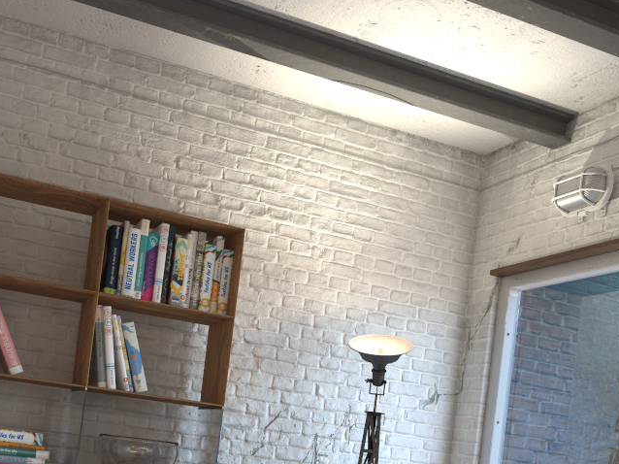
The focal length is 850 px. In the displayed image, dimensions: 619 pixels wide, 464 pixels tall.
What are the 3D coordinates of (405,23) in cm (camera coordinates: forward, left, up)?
(402, -40, 86)

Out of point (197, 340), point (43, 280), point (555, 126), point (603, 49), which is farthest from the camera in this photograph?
point (555, 126)

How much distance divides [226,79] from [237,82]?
60 mm

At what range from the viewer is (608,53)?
410 centimetres

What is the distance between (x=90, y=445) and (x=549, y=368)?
241 cm

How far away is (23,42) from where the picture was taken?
428 cm

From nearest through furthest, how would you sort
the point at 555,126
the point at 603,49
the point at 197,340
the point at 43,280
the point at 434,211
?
the point at 603,49 < the point at 43,280 < the point at 197,340 < the point at 555,126 < the point at 434,211

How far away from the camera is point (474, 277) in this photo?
5129 millimetres

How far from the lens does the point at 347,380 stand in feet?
15.4

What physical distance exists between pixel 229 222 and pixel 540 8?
1.81 meters

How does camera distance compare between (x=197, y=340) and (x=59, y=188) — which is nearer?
(x=59, y=188)

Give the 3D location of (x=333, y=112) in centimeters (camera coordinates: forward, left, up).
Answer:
(496, -12, 63)

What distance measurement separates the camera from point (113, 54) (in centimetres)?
447

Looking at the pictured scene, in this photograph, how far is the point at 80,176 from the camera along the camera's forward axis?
427 cm

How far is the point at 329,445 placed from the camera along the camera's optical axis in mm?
4574

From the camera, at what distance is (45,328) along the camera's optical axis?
404 cm

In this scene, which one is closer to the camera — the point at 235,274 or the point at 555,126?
the point at 235,274

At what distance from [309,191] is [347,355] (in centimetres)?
91

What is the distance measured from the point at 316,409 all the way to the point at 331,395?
12 cm

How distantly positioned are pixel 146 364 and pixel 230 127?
1325 millimetres

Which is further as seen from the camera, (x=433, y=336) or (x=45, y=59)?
(x=433, y=336)

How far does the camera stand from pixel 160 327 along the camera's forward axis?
14.1 ft

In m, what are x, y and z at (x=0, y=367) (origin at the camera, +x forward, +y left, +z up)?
(3.91, 1.47, -0.62)
